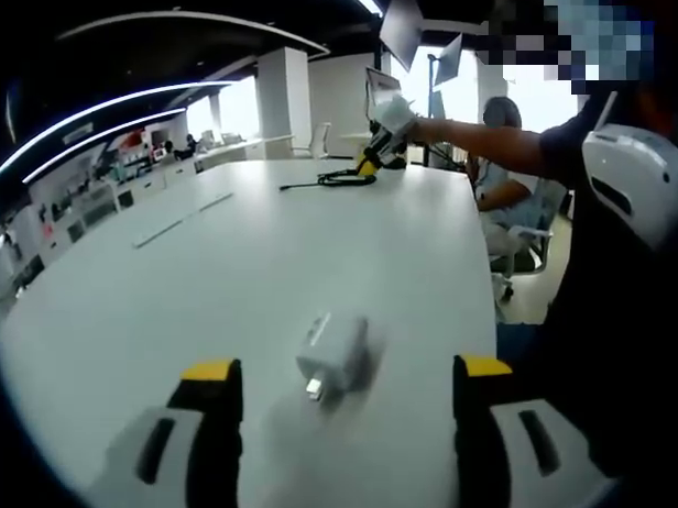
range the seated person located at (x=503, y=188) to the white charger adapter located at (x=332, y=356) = 96.5 centimetres
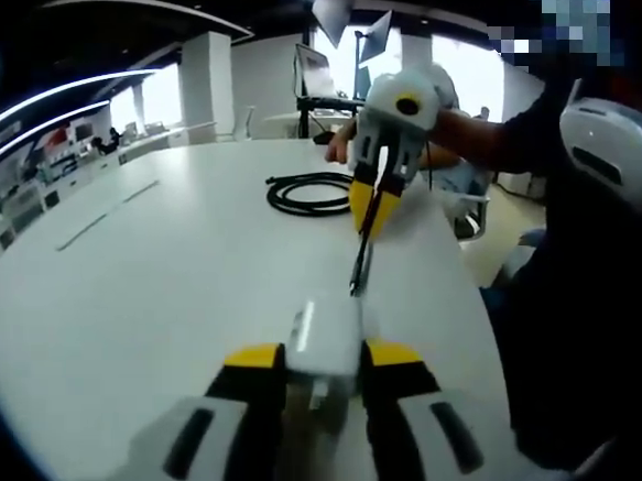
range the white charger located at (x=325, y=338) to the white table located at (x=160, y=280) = 17.2 centimetres
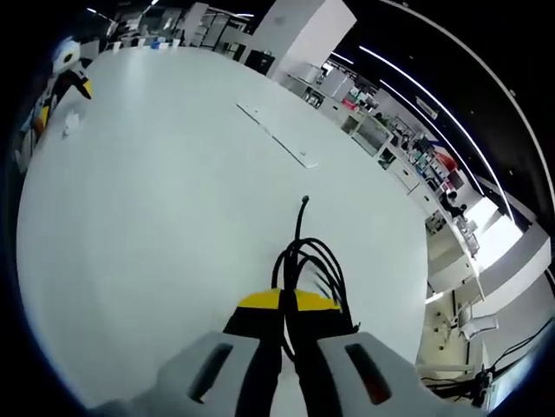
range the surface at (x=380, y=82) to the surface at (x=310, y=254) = 656.6 centimetres
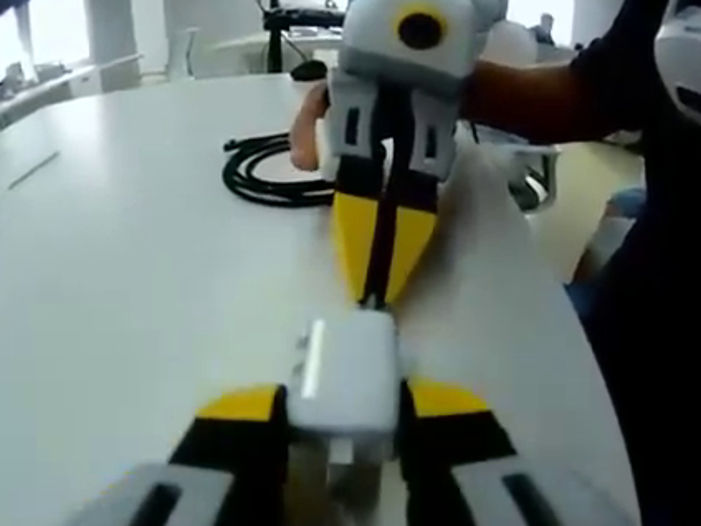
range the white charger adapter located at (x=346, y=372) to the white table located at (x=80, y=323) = 15.8 centimetres
